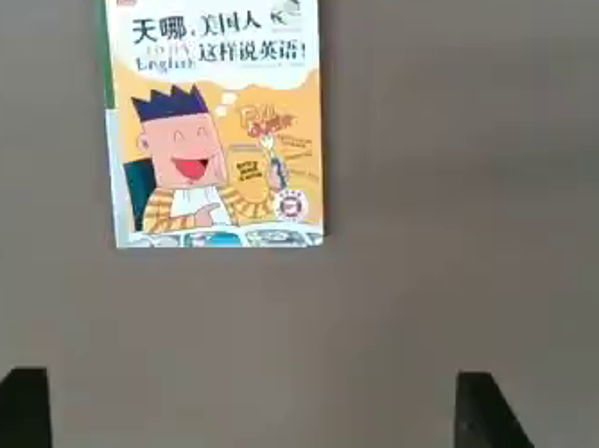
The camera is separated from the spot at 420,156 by six hundred twenty-one millimetres.
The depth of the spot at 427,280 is six hundred fifty-nine millimetres.
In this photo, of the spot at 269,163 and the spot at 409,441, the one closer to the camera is the spot at 269,163.
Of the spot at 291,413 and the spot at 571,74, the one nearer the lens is the spot at 571,74.
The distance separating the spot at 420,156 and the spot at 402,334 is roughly one hundred seventy-four millimetres.
